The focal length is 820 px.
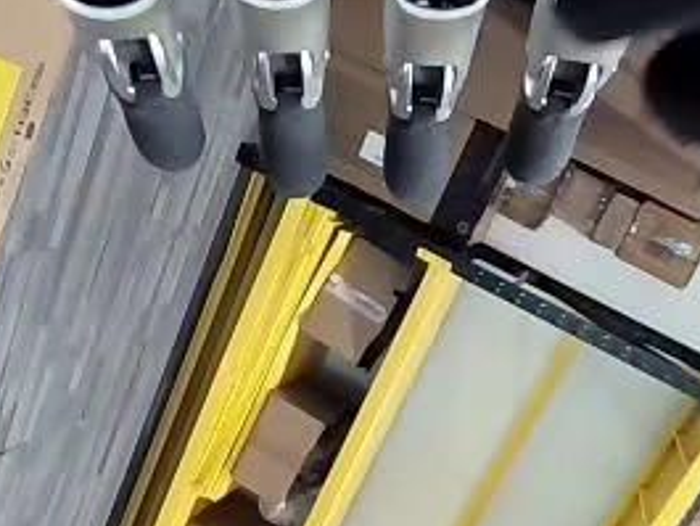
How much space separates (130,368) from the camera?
198.3cm

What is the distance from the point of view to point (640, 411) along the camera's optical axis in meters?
2.148

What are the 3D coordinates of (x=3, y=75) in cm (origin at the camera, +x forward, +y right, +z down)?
(46.7, -18.5, -9.7)

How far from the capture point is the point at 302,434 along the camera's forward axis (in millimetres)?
2052

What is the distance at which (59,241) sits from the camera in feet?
4.962

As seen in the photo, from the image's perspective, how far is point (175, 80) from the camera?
160 mm

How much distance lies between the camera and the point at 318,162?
201mm

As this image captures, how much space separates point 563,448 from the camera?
2223mm

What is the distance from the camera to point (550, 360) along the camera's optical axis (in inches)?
86.59

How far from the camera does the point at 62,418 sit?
1796mm

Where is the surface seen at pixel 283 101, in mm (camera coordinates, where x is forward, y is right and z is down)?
(176, -13, -32)
